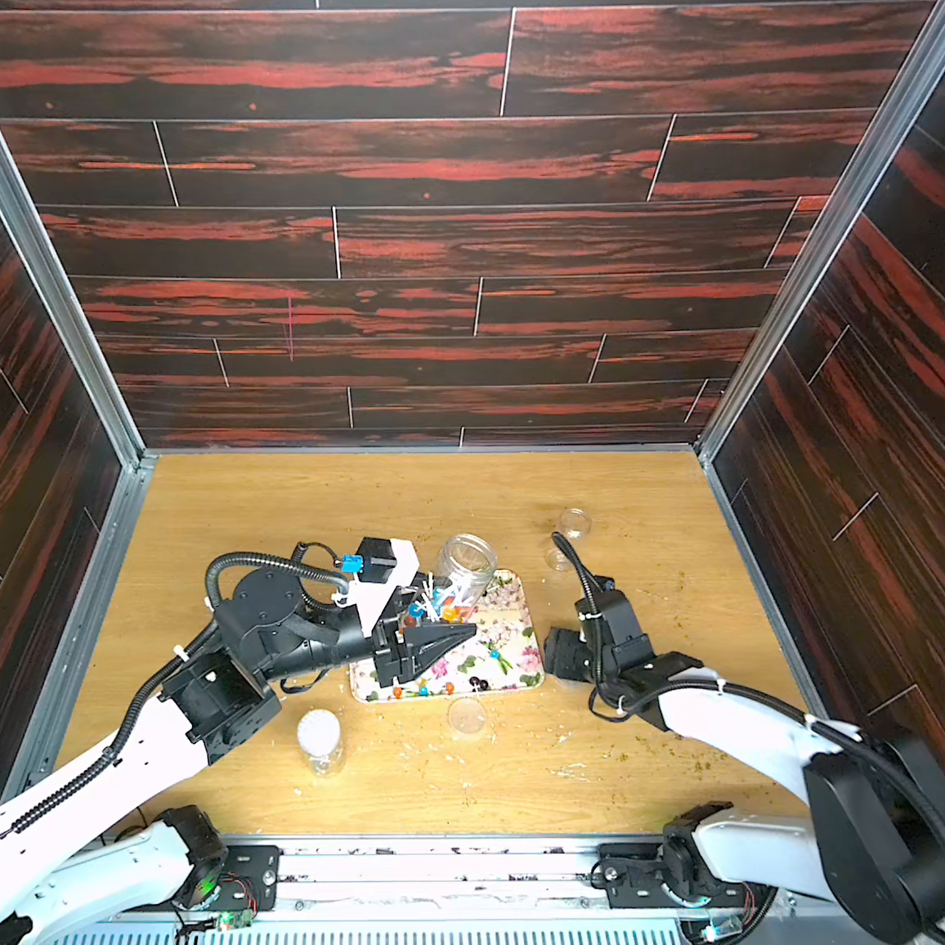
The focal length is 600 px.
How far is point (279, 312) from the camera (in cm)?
99.8
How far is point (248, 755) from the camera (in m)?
0.852
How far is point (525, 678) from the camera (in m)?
0.912
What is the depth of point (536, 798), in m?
0.817
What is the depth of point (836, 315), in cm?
89.5
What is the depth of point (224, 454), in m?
1.229
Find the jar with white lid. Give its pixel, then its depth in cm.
(319, 730), 76.2 cm
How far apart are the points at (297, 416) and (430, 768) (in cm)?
68.5
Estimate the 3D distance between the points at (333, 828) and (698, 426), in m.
1.010
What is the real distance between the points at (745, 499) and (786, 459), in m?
0.139
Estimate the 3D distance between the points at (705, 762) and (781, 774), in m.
0.385
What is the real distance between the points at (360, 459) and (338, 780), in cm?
59.9
